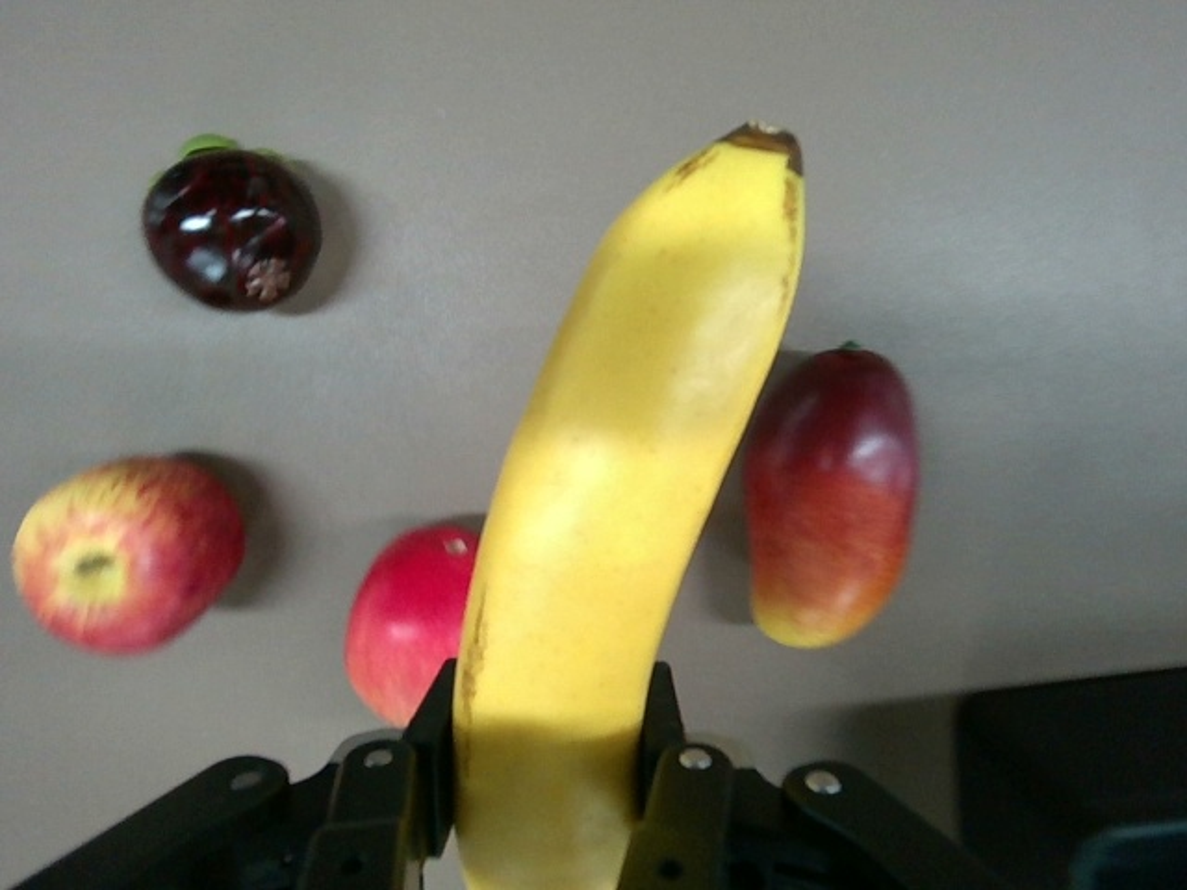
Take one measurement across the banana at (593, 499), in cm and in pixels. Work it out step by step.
Physical size ≈ 3.4 cm
Edge pixels: (502, 472), (701, 532)
Apparent size = √((701 − 502)² + (532 − 472)²) = 208 px
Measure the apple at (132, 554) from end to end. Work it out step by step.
Physical size ≈ 6.8 cm
Edge pixels: (79, 475), (182, 629)
Apparent size = √((182 − 79)² + (629 − 475)²) = 185 px
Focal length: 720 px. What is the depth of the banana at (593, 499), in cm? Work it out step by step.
Distance from the camera = focal length × physical size ÷ apparent size = 720 × 3.4 ÷ 208 = 11.8 cm
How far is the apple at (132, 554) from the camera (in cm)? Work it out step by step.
Distance from the camera = focal length × physical size ÷ apparent size = 720 × 6.8 ÷ 185 = 26.5 cm
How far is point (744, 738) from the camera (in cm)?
34.2
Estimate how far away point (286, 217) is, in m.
0.259
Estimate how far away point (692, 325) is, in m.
0.106
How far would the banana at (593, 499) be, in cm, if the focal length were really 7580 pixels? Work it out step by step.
Distance from the camera = focal length × physical size ÷ apparent size = 7580 × 3.4 ÷ 208 = 123.9 cm
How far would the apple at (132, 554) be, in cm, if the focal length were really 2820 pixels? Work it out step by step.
Distance from the camera = focal length × physical size ÷ apparent size = 2820 × 6.8 ÷ 185 = 103.7 cm
